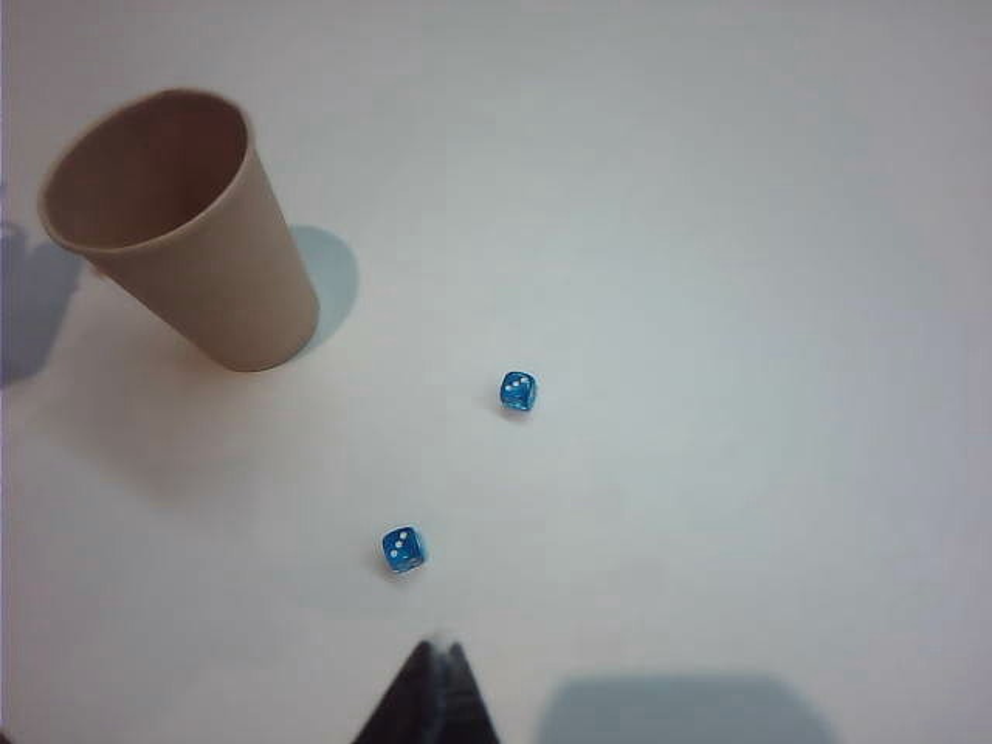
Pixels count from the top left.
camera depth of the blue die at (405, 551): 25cm
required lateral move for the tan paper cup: left
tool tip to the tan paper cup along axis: 21cm
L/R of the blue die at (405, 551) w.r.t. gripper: left
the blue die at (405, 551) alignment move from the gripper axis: left 3cm; down 10cm
